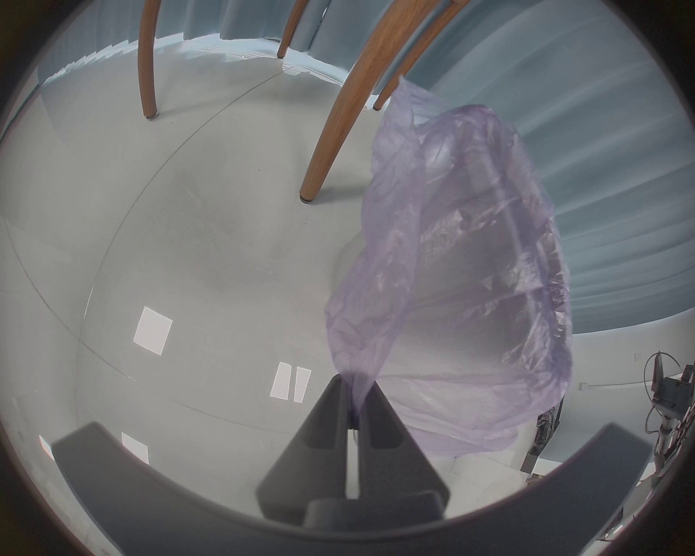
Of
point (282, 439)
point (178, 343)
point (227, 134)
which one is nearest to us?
point (178, 343)

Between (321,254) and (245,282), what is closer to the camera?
(245,282)

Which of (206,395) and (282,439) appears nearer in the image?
(206,395)

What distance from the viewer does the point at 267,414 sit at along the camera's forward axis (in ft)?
0.676

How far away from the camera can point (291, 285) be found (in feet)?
0.828

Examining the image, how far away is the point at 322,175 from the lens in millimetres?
226

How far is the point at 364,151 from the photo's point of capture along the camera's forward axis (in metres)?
0.367

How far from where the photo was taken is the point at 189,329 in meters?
0.187

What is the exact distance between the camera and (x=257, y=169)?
0.840ft

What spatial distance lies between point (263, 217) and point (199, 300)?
144 mm

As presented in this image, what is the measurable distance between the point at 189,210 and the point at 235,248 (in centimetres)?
9.1

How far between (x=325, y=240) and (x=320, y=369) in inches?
7.48

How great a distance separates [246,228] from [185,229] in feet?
0.283

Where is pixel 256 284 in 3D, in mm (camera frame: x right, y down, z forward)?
(-120, 7, 232)

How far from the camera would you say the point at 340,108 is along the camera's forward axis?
0.139 meters

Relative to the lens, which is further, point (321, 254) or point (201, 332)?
point (321, 254)

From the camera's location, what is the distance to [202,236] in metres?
0.210

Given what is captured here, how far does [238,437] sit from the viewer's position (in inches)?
7.16

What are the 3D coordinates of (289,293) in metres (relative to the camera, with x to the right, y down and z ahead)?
(-0.079, 0.019, 0.249)

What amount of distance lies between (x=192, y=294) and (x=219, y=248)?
0.070m

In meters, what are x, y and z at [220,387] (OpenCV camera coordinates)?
(-0.161, 0.137, 0.189)

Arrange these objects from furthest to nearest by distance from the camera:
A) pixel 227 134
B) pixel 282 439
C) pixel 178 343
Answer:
pixel 227 134 → pixel 282 439 → pixel 178 343

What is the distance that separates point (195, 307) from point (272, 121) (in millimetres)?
353
